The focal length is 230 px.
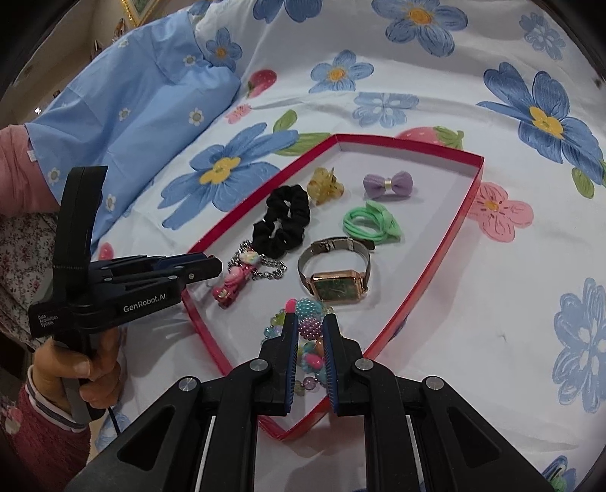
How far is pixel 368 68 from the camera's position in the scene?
0.338 metres

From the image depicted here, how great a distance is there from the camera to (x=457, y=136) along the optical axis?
0.746 feet

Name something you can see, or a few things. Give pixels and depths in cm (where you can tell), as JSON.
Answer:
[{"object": "ruffled black scrunchie", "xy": [282, 223], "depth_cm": 22.6}, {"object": "knobbly bead bracelet", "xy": [309, 326]}, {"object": "square-faced watch", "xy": [335, 280], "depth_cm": 15.1}]

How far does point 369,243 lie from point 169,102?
2.209 ft

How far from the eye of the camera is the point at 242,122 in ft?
1.518

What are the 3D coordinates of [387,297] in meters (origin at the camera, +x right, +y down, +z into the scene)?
(0.055, 0.026, 0.155)

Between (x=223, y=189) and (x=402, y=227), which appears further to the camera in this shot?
(x=223, y=189)

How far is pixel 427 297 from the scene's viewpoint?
0.476 feet

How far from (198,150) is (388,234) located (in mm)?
494

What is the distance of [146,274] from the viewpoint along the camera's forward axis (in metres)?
0.143

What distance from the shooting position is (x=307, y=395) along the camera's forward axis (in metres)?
0.127

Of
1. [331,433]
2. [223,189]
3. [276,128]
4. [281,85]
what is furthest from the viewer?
[281,85]

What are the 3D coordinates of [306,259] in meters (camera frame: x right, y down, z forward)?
(-0.001, -0.001, 0.198)

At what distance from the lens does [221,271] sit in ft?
0.698

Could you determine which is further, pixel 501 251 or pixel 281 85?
pixel 281 85

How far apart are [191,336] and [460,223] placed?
240mm

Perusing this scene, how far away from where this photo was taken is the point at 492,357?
103mm

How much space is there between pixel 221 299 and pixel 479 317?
0.203m
